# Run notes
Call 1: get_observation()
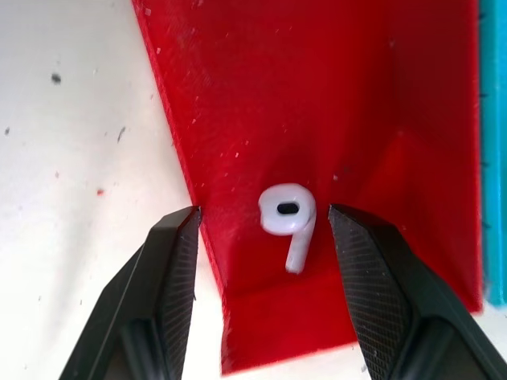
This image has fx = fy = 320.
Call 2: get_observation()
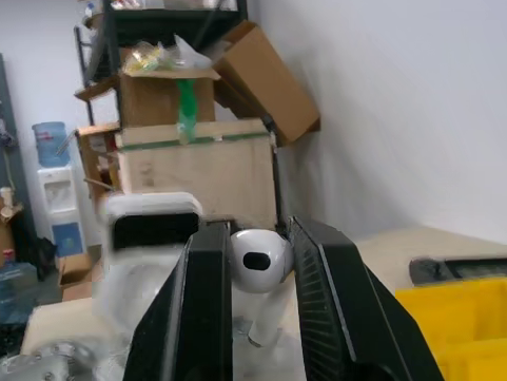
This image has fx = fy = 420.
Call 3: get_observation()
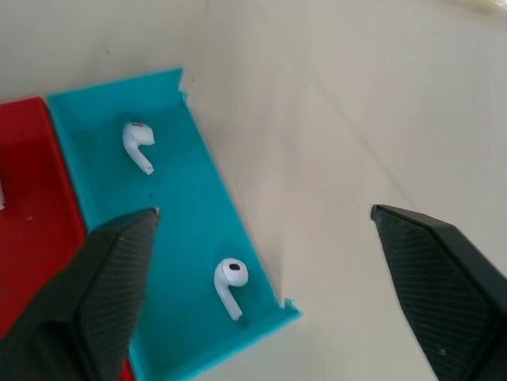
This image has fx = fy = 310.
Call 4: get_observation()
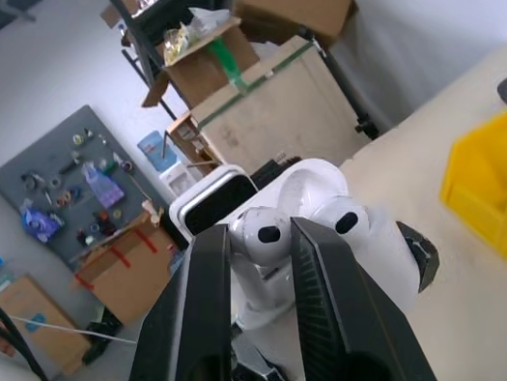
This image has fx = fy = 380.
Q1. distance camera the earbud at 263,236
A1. 0.098m.

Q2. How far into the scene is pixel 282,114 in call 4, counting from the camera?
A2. 1.086m.

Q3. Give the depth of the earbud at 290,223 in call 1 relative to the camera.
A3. 0.103m.

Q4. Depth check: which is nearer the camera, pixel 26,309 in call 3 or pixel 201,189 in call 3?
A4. Pixel 26,309 in call 3.

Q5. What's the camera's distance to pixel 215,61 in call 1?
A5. 0.096m.

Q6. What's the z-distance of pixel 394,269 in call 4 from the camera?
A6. 0.117m.

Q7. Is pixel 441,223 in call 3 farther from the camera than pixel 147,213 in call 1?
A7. No.

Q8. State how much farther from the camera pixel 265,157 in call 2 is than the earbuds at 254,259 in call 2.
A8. 1.071m.

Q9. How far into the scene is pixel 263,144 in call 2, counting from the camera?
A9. 1.162m.

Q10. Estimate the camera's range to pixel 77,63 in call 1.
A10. 0.099m.

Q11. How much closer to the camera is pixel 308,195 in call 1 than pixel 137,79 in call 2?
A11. 0.947m.

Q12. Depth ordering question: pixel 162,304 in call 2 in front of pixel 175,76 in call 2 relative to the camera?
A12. Yes.

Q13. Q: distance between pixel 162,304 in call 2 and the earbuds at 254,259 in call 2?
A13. 0.033m.

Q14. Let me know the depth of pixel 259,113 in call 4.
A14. 1.075m.

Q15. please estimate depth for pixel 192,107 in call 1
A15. 0.099m.

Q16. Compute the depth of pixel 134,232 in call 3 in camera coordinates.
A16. 0.082m.

